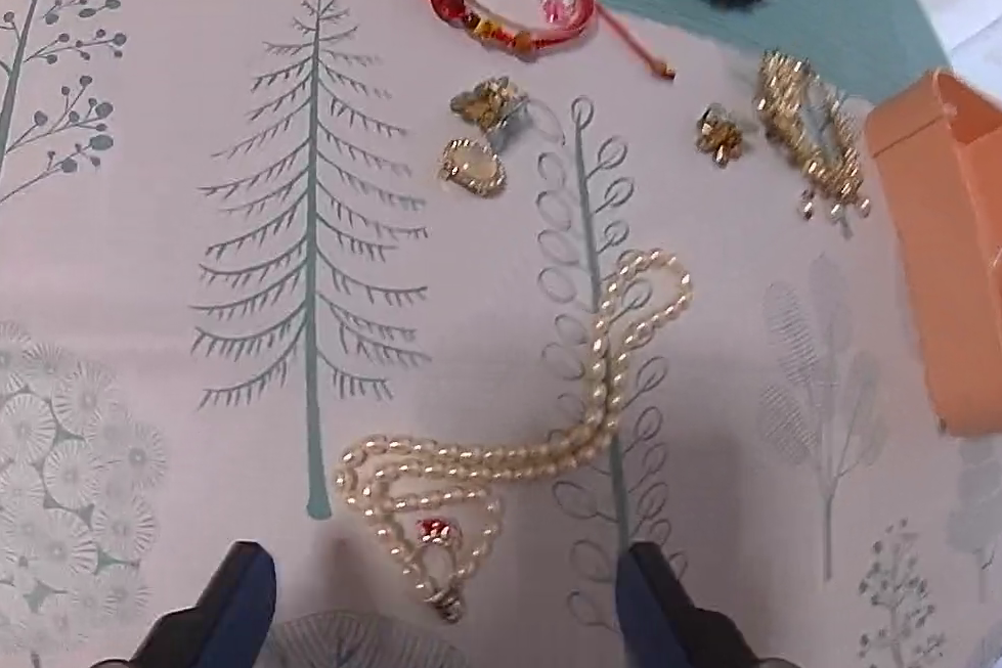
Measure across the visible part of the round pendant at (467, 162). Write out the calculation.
Actual span ≈ 2.0 cm
Edge pixels: (442, 151), (503, 179)
Span in the image = sqrt((503 - 442)^2 + (179 - 151)^2) = 67 px
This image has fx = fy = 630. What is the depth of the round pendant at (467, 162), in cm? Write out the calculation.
Depth = focal length * actual span / span in the image = 630 * 2.0 / 67 = 18.8 cm
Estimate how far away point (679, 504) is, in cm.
18.3
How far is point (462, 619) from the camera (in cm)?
16.1
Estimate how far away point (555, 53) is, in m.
0.199
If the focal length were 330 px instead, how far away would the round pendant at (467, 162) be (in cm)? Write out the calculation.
Depth = focal length * actual span / span in the image = 330 * 2.0 / 67 = 9.9 cm
